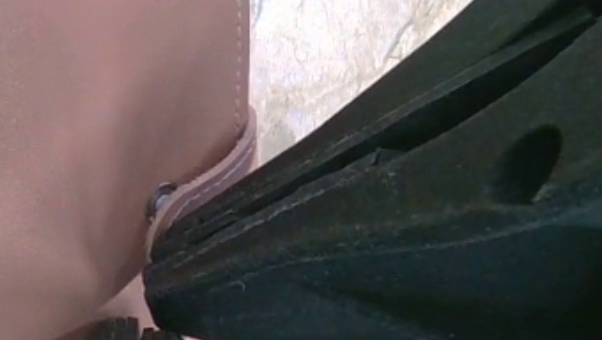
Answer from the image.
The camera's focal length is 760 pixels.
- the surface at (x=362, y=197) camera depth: 97 millimetres
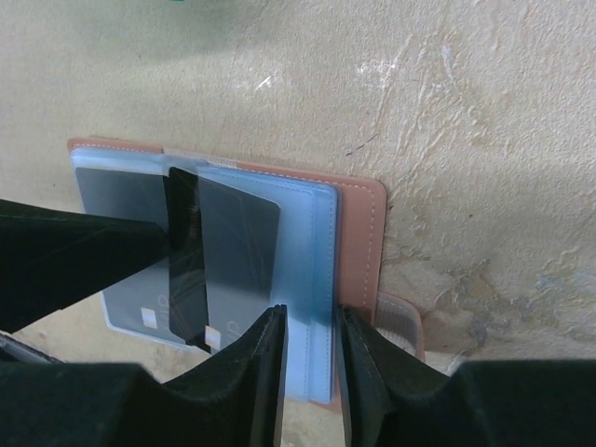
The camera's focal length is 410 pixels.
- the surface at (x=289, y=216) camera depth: 152 millimetres
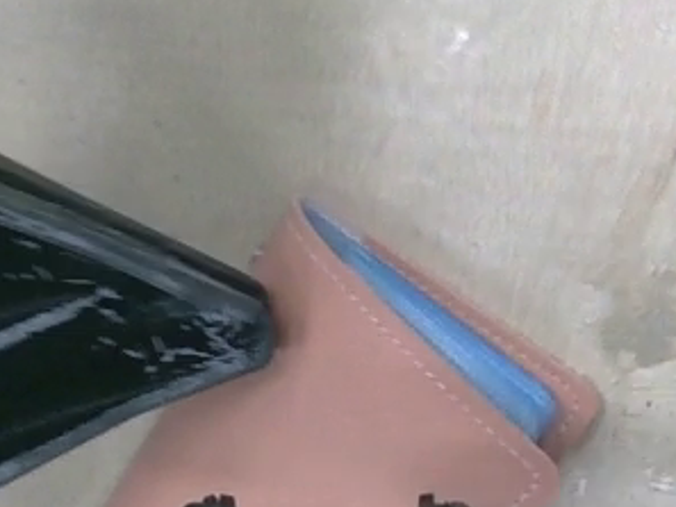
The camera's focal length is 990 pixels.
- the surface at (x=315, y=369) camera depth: 194 millimetres
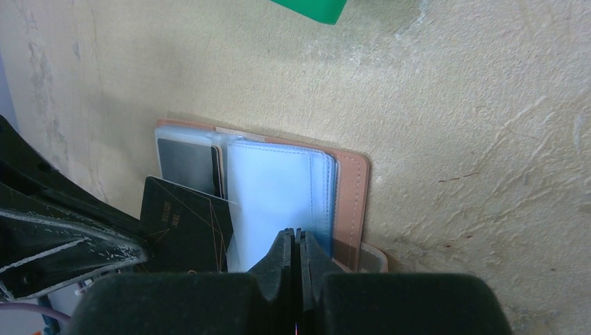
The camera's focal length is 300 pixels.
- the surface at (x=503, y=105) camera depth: 96 millimetres
